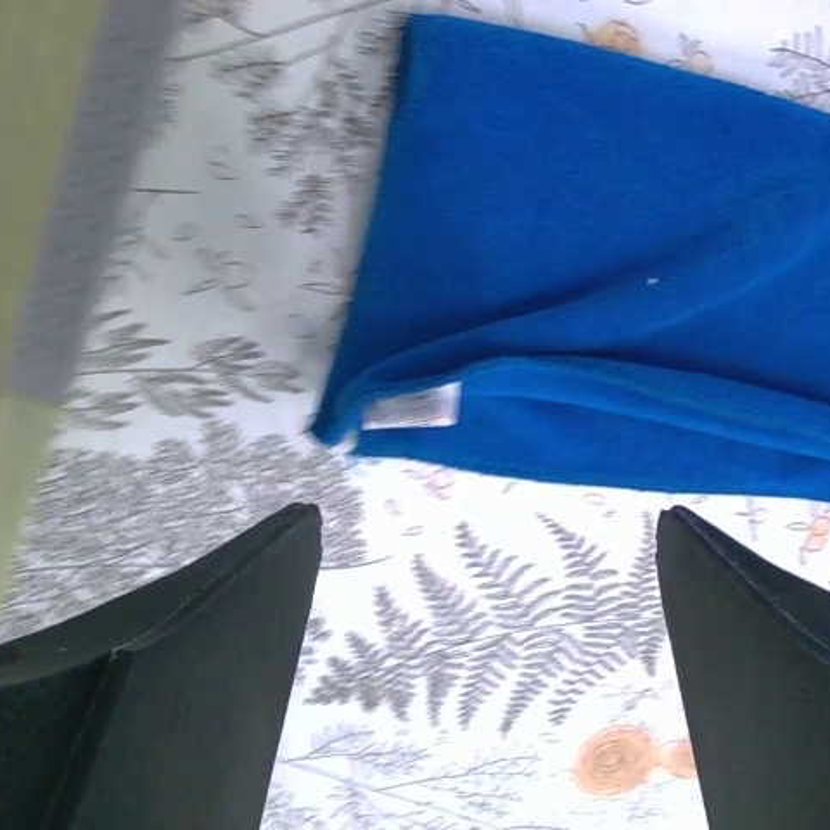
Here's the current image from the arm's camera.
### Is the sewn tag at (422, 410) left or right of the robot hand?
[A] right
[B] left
B

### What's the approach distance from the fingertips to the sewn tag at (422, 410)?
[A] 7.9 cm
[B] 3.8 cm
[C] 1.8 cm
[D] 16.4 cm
A

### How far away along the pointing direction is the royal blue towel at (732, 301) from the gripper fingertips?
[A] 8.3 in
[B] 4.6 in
B

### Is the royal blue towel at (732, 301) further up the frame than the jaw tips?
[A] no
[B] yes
B

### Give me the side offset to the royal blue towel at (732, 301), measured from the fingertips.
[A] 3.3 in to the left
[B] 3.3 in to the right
B

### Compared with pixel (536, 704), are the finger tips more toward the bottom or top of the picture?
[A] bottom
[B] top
B

